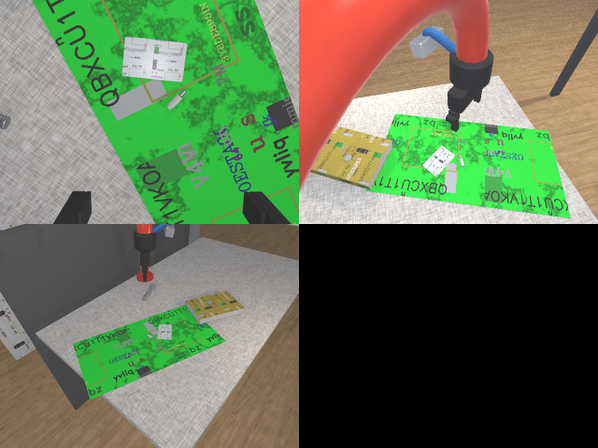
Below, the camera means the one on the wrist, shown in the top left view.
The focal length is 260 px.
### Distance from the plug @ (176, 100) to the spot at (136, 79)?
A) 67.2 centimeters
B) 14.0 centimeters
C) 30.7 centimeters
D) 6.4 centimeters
D

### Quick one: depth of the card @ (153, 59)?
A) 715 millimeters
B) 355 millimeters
B

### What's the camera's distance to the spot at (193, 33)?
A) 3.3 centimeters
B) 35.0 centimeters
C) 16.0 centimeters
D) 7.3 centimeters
B

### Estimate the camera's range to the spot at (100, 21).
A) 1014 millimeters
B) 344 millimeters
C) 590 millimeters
B

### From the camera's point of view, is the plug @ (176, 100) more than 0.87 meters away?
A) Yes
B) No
B

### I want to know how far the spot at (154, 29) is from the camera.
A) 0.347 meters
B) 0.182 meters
A

